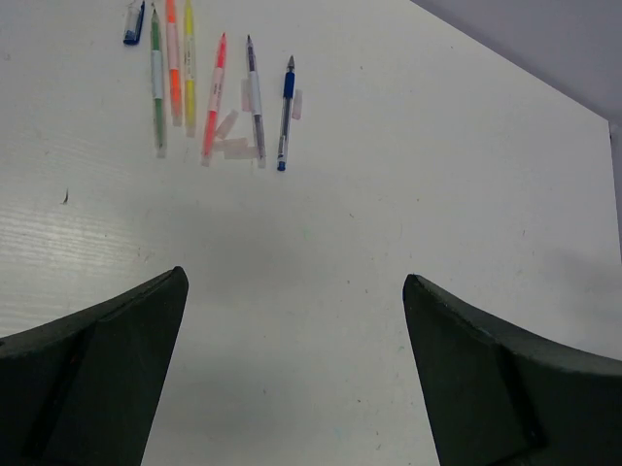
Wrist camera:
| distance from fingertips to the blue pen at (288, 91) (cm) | 32.0 |
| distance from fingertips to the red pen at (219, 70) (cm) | 30.7 |
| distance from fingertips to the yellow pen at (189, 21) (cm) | 34.2 |
